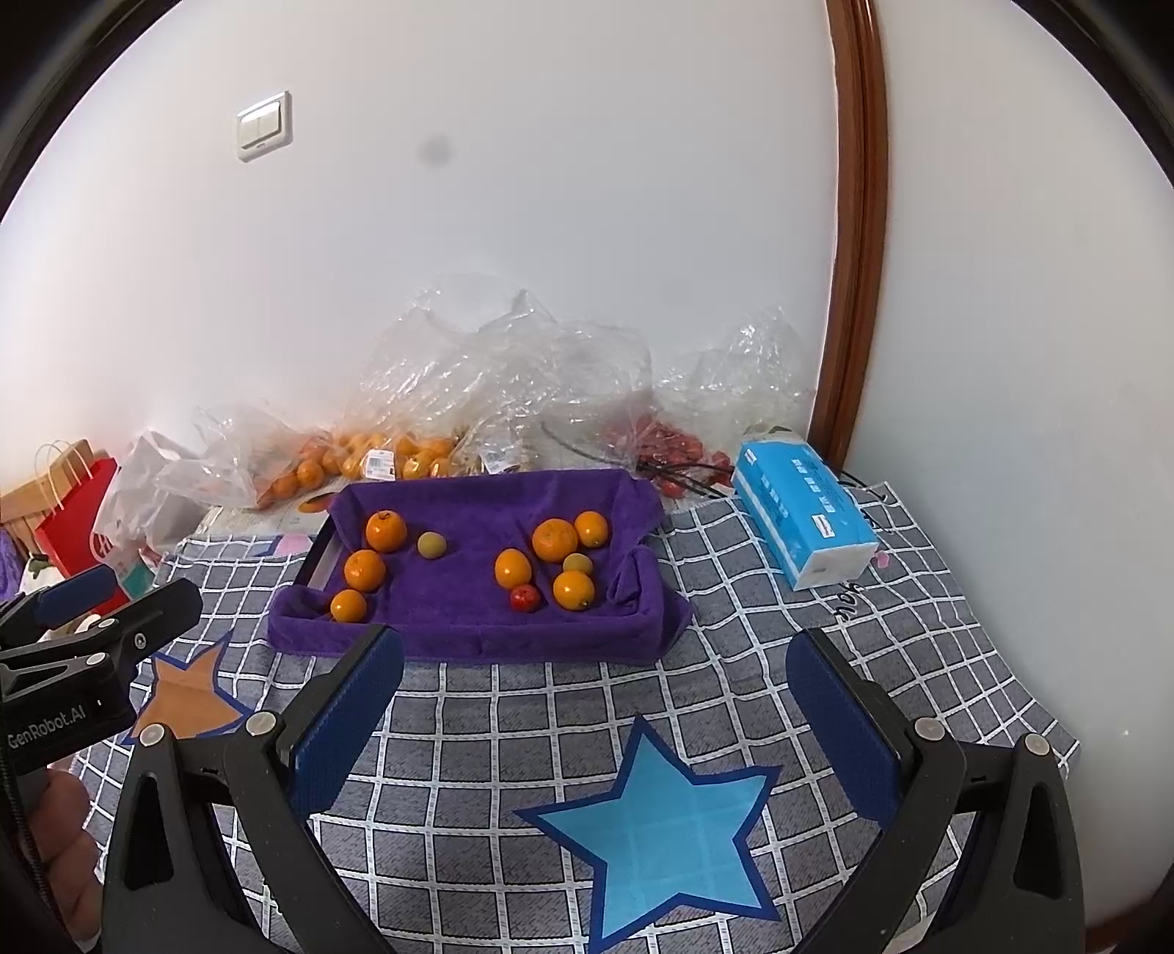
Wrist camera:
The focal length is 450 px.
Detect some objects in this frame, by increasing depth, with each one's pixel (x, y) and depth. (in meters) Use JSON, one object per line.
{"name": "orange fruit", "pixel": [349, 605], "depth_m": 0.344}
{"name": "blue tissue pack", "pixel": [817, 534], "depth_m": 0.354}
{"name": "orange fruit", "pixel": [574, 590], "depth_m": 0.362}
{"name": "red tomato", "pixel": [526, 597], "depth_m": 0.365}
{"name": "orange fruit", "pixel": [365, 570], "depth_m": 0.375}
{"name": "purple towel", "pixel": [444, 601], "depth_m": 0.381}
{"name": "orange fruit", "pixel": [512, 569], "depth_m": 0.381}
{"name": "orange fruit", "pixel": [553, 540], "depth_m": 0.405}
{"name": "orange fruit", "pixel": [386, 531], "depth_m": 0.415}
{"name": "orange fruit", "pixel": [592, 530], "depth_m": 0.422}
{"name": "clear plastic bag", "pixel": [250, 458], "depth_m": 0.437}
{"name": "orange fruit", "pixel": [287, 485], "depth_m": 0.506}
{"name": "orange fruit", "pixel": [417, 467], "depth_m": 0.509}
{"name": "orange fruit", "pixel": [310, 473], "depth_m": 0.520}
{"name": "orange fruit", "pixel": [332, 459], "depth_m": 0.549}

